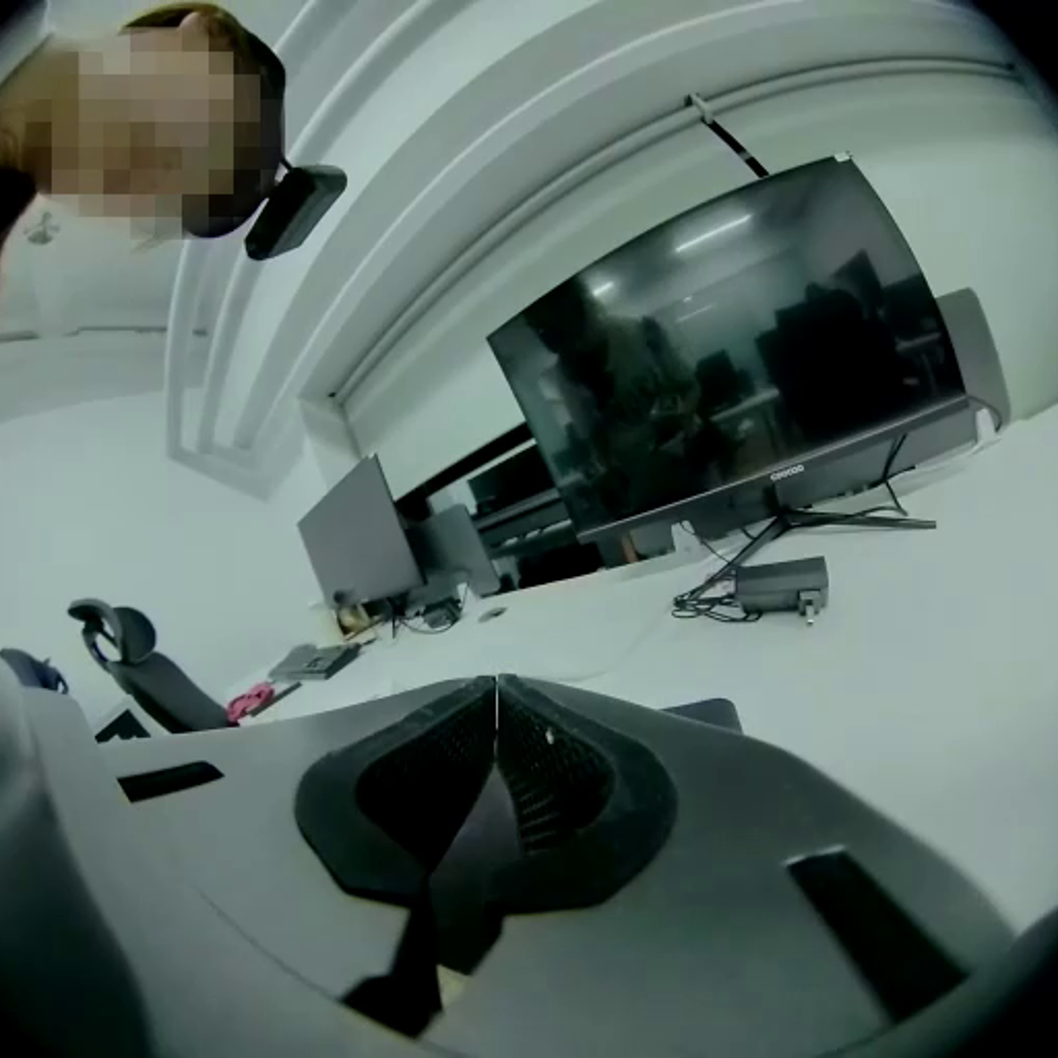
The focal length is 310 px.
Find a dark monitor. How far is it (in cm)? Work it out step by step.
Position in the image: (354, 542)
Edges: (335, 487), (378, 599)
Span in pixels = √((378 − 335)² + (599 − 487)²) = 120 px
Real span ≈ 35.0 cm
Distance = focal length × real span ÷ span in pixels = 310 × 35.0 ÷ 120 = 90.4 cm
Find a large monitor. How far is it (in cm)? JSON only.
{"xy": [740, 364], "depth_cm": 28.7}
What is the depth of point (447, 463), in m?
1.094
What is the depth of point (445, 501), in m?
1.257
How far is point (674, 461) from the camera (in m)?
0.365
